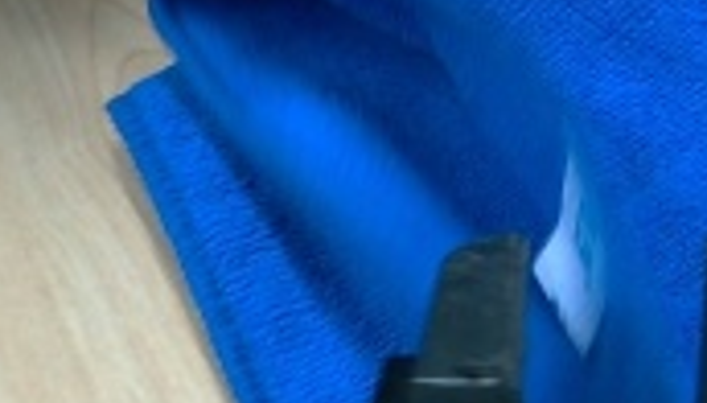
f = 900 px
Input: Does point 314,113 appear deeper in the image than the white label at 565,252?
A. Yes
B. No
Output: A
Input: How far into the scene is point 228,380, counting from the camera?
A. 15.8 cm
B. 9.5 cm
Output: A
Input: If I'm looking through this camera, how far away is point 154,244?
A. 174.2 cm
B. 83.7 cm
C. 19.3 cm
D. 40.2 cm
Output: C
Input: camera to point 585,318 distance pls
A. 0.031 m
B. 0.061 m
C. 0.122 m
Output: C
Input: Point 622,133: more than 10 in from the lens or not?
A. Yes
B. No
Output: B
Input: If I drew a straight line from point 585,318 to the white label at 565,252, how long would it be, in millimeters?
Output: 17 mm
